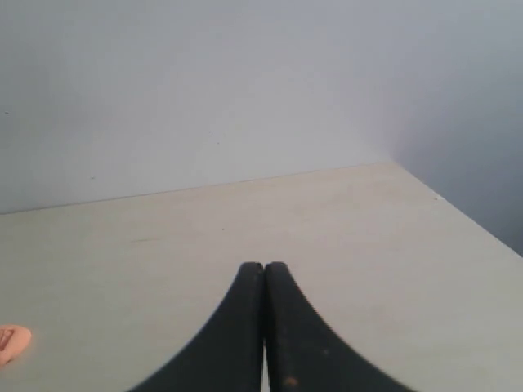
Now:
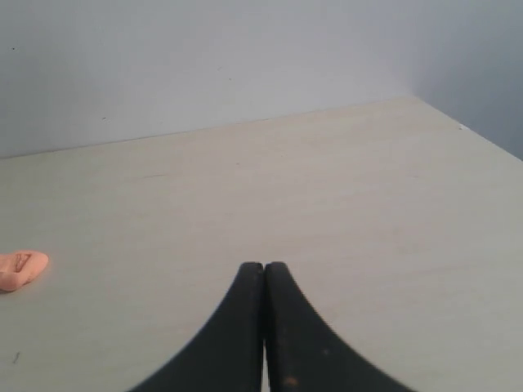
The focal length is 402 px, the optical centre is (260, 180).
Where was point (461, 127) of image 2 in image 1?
[437, 197]
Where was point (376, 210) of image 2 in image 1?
[356, 287]
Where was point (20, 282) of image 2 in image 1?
[3, 361]
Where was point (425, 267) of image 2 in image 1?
[401, 354]
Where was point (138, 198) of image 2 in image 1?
[124, 265]
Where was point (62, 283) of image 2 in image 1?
[44, 363]
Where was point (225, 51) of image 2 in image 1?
[215, 118]
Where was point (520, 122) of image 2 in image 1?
[493, 185]
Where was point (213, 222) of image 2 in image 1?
[197, 296]
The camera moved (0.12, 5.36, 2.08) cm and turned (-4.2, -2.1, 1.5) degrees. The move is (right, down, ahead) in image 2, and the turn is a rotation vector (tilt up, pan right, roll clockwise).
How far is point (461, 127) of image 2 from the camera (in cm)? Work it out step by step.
Match in image 1: (437, 197)
Lens distortion: small
Corrected for the turn = (437, 197) rotated by (4.2, 2.1, -1.5) degrees = (455, 163)
Parallax in y = 163 - 127 = 36 px
Pixels from centre = 163 - 180 = -17 px
Depth = (focal length * move down - pixels from centre * move ahead) / parallax = (402 * 5.36 - (-17) * 2.08) / 36 = (2154.72 - (-35.36)) / 36 = 2190.08 / 36 = 60.8 cm
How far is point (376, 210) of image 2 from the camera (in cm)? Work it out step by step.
Match in image 1: (356, 287)
Lens distortion: small
Corrected for the turn = (356, 287) rotated by (4.2, 2.1, -1.5) degrees = (372, 254)
Parallax in y = 254 - 210 = 44 px
Pixels from centre = 254 - 180 = 74 px
Depth = (focal length * move down - pixels from centre * move ahead) / parallax = (402 * 5.36 - 74 * 2.08) / 44 = (2154.72 - 153.92) / 44 = 2000.8 / 44 = 45.5 cm
